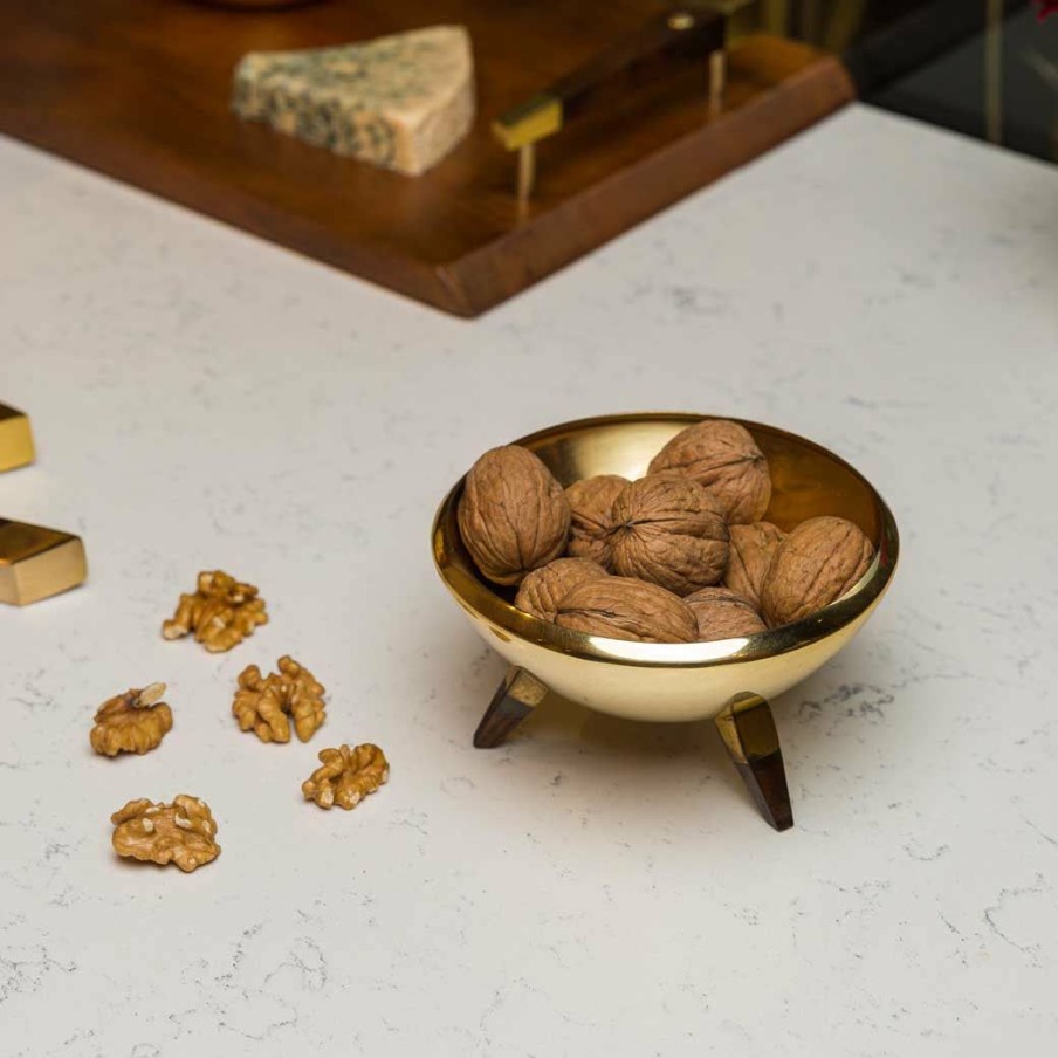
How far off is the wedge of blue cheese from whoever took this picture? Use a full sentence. The distance from the camera to the wedge of blue cheese is 118.7 centimetres.
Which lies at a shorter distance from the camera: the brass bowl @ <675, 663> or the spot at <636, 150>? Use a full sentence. Weighing the brass bowl @ <675, 663> against the spot at <636, 150> for camera distance, the nearer is the brass bowl @ <675, 663>.
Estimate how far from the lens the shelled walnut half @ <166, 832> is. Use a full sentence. The distance between the lens and the shelled walnut half @ <166, 832> is 81.8 centimetres.
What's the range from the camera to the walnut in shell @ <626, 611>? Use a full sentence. The walnut in shell @ <626, 611> sits 78.7 centimetres from the camera.
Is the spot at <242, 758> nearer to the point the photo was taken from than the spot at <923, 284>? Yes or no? yes
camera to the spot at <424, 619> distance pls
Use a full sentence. From the lens, the spot at <424, 619> is about 92.3 centimetres away.
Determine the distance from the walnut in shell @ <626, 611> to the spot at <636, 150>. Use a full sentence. From the walnut in shell @ <626, 611> to the spot at <636, 150> it is 46.1 centimetres.
